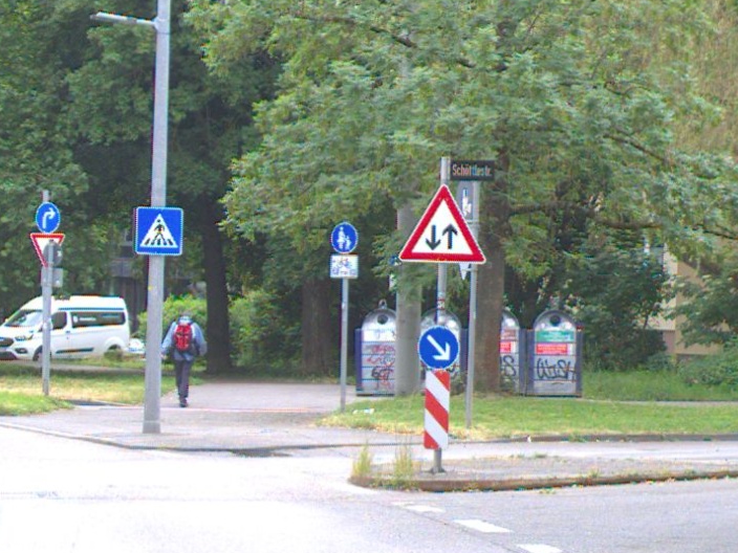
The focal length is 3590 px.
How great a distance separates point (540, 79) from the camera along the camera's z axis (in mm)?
50509

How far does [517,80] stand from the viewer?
50.8 metres

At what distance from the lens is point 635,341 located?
259 ft

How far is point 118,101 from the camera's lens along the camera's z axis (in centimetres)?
7980
